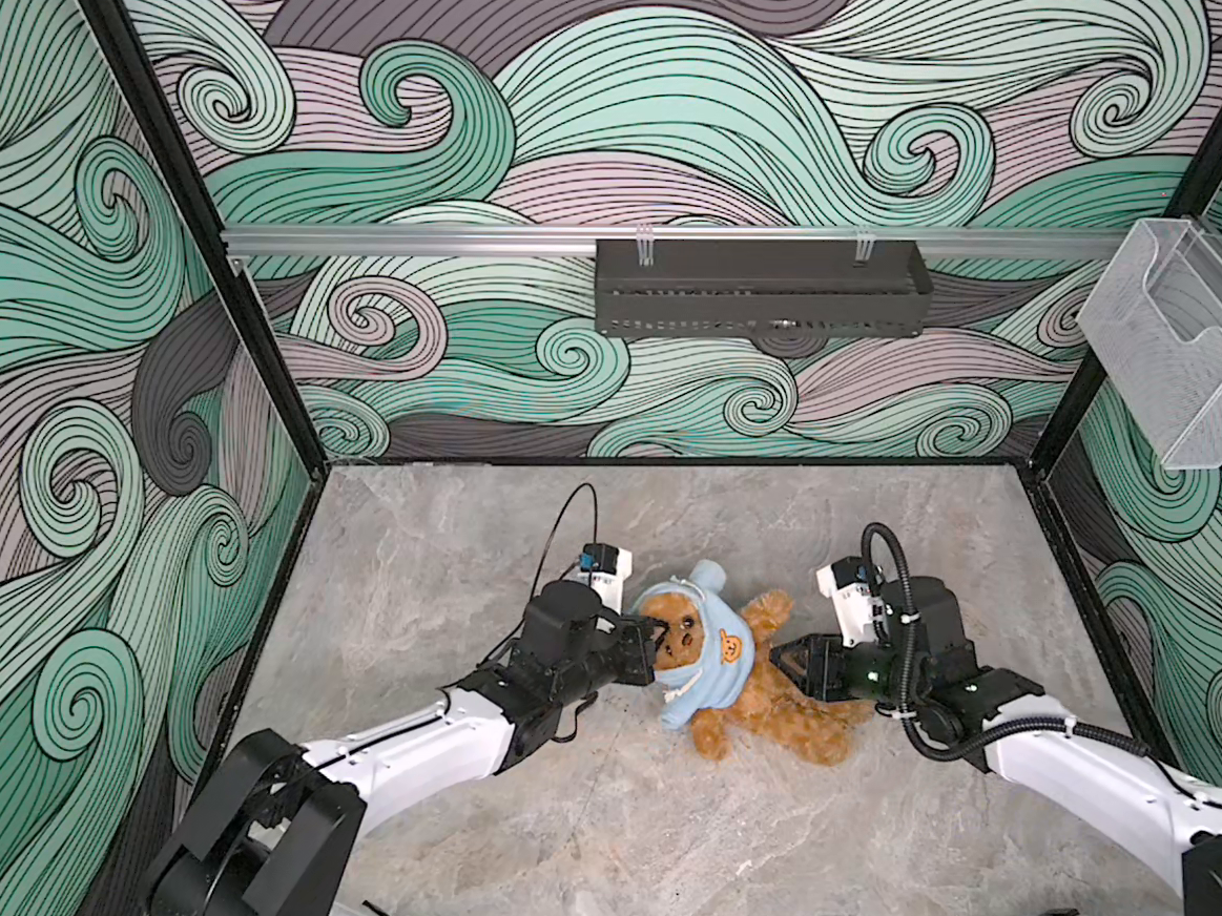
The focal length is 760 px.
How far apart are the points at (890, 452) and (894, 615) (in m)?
0.63
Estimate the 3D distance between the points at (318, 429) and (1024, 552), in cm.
110.9
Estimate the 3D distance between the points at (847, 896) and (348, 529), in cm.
84.1
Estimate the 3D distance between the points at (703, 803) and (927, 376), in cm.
70.9
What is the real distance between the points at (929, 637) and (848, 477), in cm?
58.3
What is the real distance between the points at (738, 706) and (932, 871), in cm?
27.2
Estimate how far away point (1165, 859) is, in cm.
47.1
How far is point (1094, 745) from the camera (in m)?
0.54
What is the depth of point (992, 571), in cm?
109.9
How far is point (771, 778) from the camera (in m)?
0.90
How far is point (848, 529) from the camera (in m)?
1.15
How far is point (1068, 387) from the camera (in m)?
1.16
